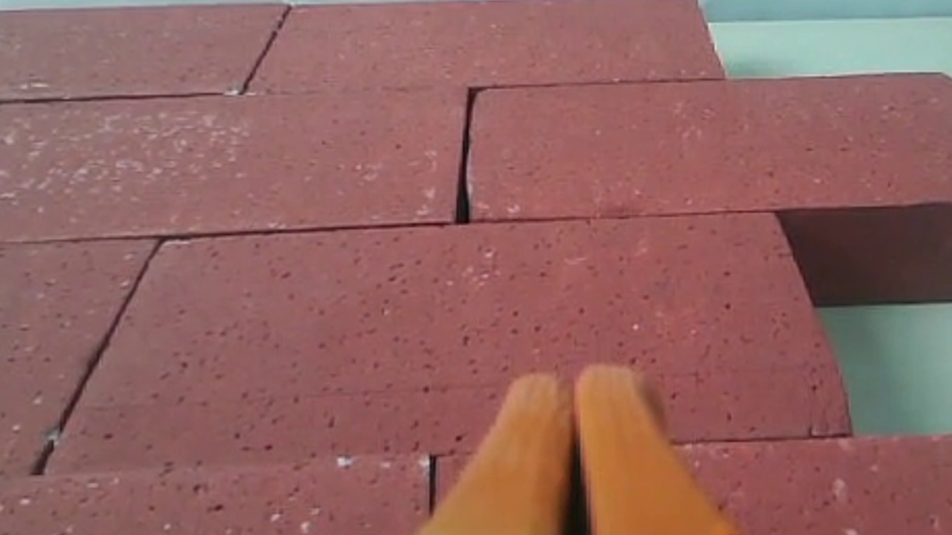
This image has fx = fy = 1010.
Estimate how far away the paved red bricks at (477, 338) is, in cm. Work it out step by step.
Real size: about 23.6 cm
Edges: (105, 356), (818, 322)
Size in the image = sqrt((818 - 105)^2 + (356 - 322)^2) = 714 px
Distance = focal length * real size / size in the image = 1010 * 23.6 / 714 = 33.4 cm
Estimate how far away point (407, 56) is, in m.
0.532
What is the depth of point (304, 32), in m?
0.562
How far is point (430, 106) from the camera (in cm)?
48.3
